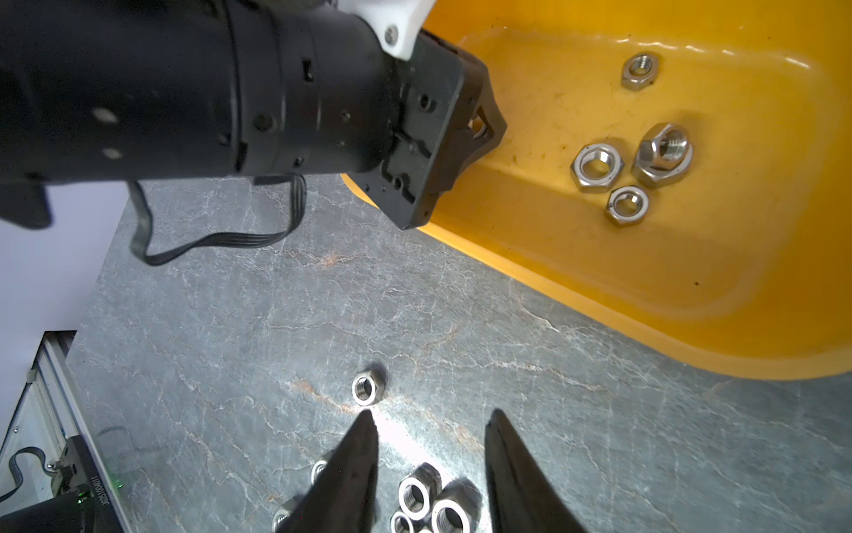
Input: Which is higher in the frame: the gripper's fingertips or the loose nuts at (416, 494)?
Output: the gripper's fingertips
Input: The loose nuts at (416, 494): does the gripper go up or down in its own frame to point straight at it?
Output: down
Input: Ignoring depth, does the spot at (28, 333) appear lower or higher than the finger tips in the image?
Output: higher
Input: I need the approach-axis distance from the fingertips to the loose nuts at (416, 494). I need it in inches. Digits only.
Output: 1.8
